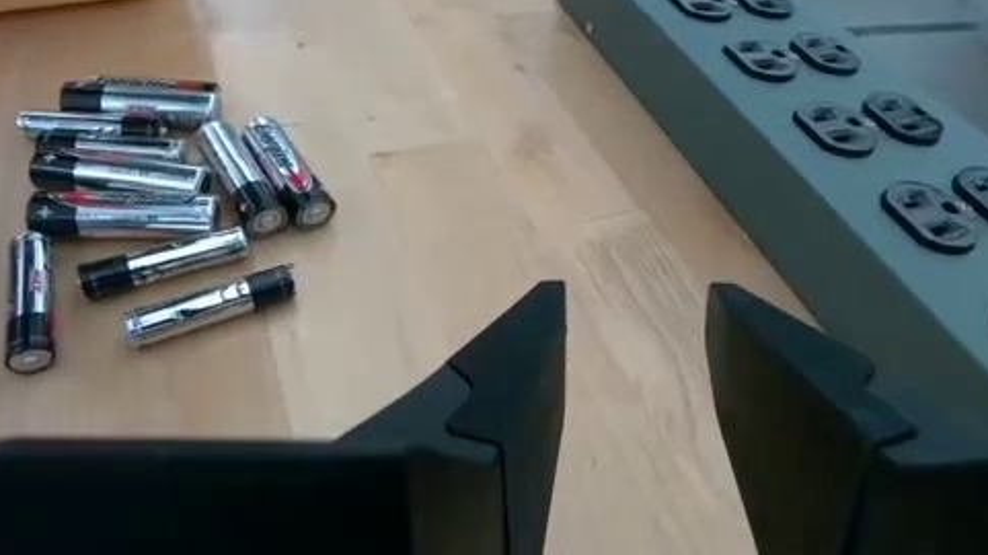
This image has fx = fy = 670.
Best lateral move for the gripper to line up with the grey power strip: right.
The correct sideways move for the gripper to avoid the battery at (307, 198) is to the right.
In image terms, the vertical direction the grey power strip must move to reach the battery is up.
